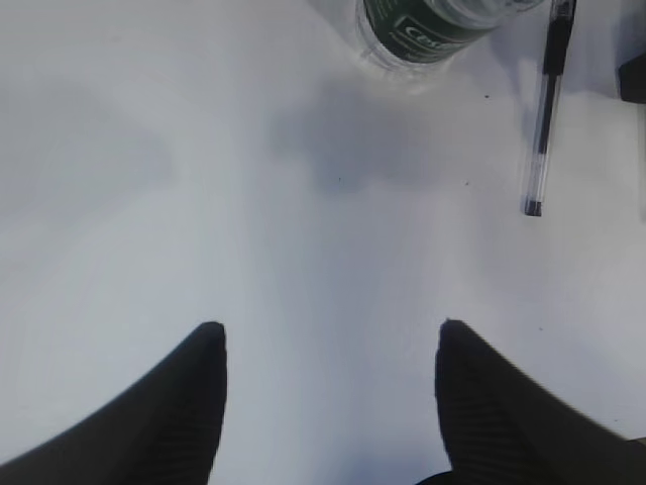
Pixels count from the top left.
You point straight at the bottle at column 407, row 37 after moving 1.4 in to the right and 2.8 in up.
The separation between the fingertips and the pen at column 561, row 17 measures 10.5 in.
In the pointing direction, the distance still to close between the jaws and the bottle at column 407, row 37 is 5.5 in.
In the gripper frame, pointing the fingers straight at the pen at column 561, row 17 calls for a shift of 5.3 in to the right and 3.2 in up.
